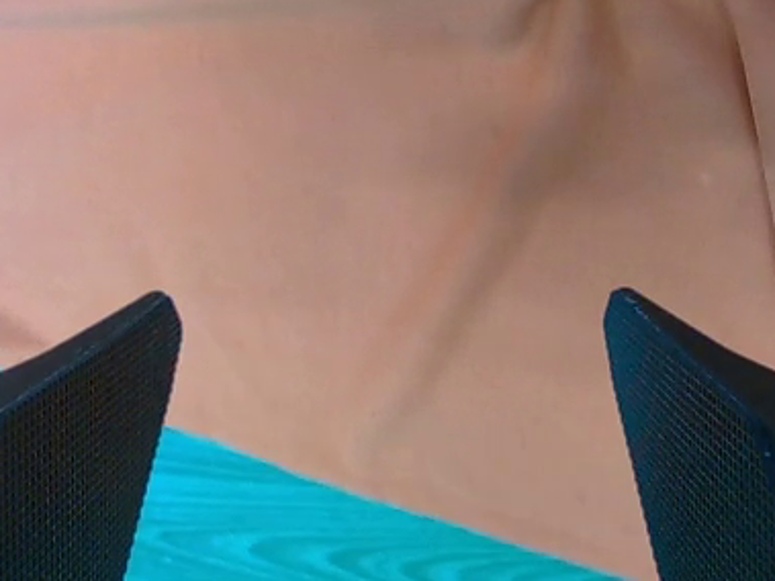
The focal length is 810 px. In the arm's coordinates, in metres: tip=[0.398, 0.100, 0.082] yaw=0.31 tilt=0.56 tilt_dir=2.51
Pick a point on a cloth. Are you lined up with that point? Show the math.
Cloth: at (387, 33)
Where the gripper would land: (483, 176)
Offset right in the image: about -0.024 m
Offset up in the image: about 0.035 m
Image right, in the arm's axes = (cos(yaw), sin(yaw)) = (cos(0.31), sin(0.31)) = (0.952, 0.305)
Image up, in the arm's axes = (-sin(yaw), cos(yaw)) = (-0.305, 0.952)
Move = offset right * image right + offset up * image up = -0.024 * (0.952, 0.305) + 0.035 * (-0.305, 0.952) = (-0.034, 0.026) m
New position = tip + move = (0.398, 0.100) + (-0.034, 0.026) = (0.364, 0.126) m
Length of the move = sqrt((-0.034)^2 + 0.026^2) = 0.043 m
Lined up (within 0.02 m)? 0.043 >= 0.02, so no
